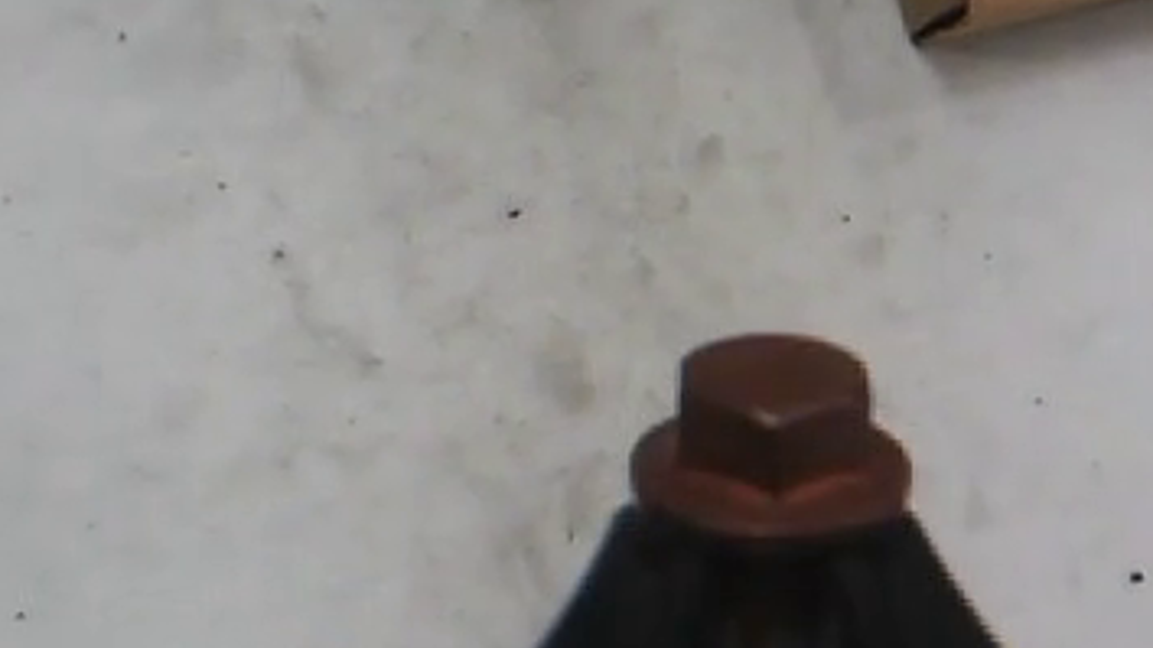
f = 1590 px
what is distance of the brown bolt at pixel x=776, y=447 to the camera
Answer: 11 centimeters.
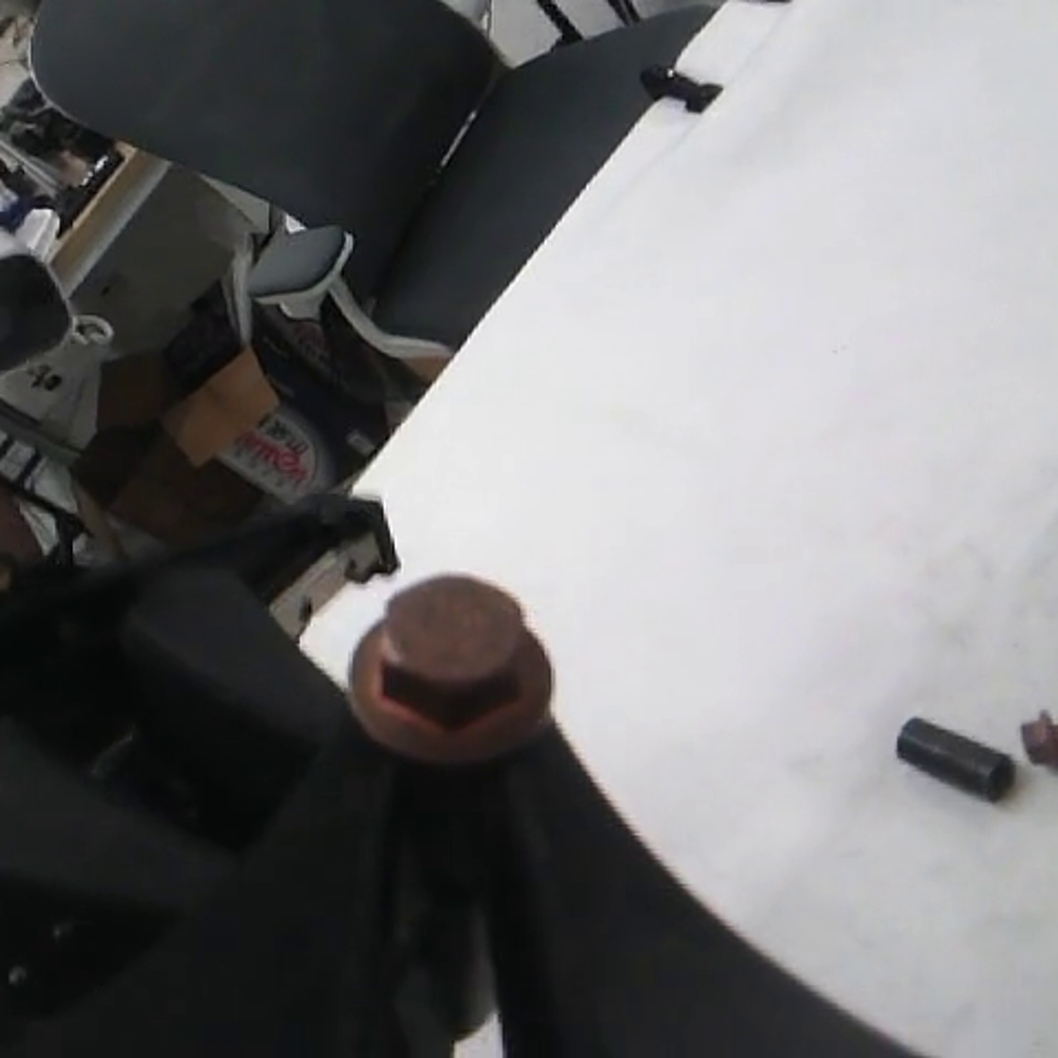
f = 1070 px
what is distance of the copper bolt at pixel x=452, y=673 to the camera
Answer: 10 centimeters.
